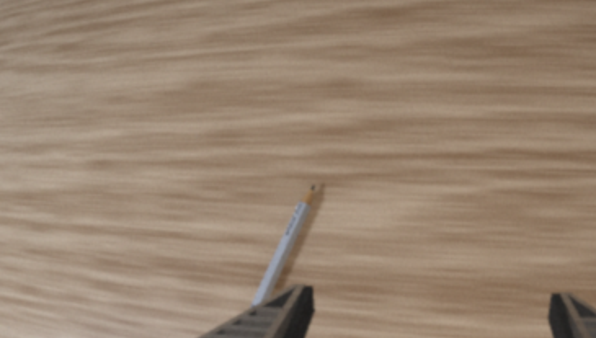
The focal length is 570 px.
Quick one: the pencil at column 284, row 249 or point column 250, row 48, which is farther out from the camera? point column 250, row 48
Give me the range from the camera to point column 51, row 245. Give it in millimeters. 453
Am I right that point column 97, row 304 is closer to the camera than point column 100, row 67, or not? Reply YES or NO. YES
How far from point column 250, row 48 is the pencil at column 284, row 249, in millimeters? 166
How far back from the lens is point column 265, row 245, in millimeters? 381
